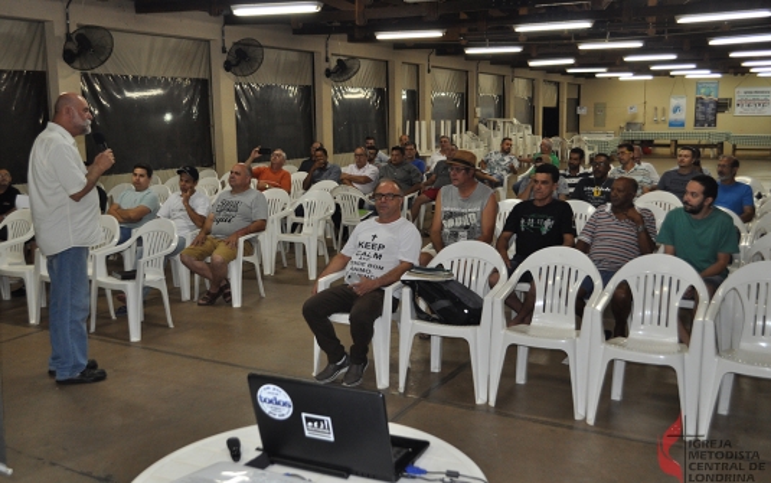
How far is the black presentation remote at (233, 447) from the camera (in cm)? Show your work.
Endpoints: (231, 436), (238, 461)
Actual span ≈ 7.1 cm
Apparent span = √((238 − 231)² + (461 − 436)²) = 26 px
Focal length ≈ 720 px
Distance = focal length × actual span ÷ apparent span = 720 × 7.1 ÷ 26 = 196.6 cm
